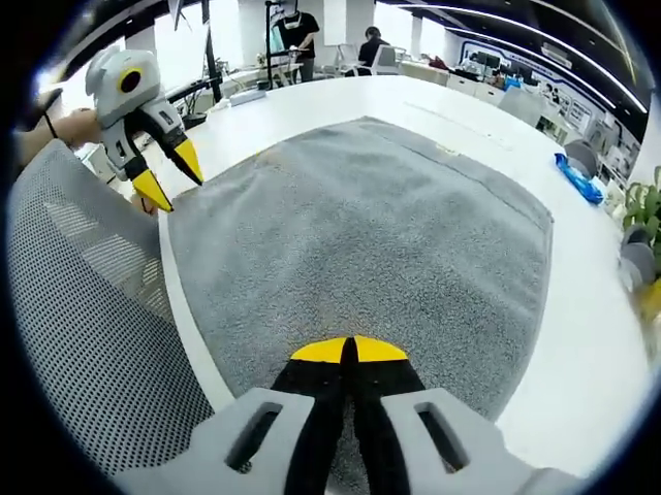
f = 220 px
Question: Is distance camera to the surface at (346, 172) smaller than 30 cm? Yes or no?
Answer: yes

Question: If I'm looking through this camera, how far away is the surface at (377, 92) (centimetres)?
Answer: It's roughly 53.7 cm from the lens.

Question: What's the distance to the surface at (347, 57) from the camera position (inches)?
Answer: It's roughly 93.3 in from the lens.

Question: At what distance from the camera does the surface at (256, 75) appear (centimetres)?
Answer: Depth: 155.7 cm.

